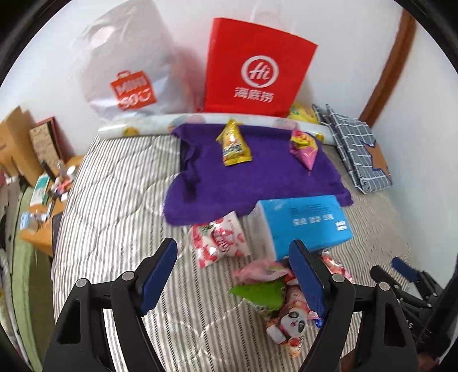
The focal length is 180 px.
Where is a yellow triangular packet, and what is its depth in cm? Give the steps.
Position in the image: (233, 144)
Opposite edges: (221, 146), (244, 139)
Apparent size = √((244 − 221)² + (146 − 139)²) = 24 px
Actual size ≈ 4.7 cm
Depth = focal length × actual size ÷ apparent size = 180 × 4.7 ÷ 24 = 35.2 cm
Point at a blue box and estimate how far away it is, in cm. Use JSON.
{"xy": [306, 220], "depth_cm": 23.1}
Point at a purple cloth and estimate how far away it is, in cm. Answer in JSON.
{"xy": [258, 177], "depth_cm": 33.8}
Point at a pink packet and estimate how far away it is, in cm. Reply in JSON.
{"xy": [303, 149], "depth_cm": 35.1}
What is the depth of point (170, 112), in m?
0.350
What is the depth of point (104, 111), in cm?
29.0
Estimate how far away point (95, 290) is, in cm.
5.6
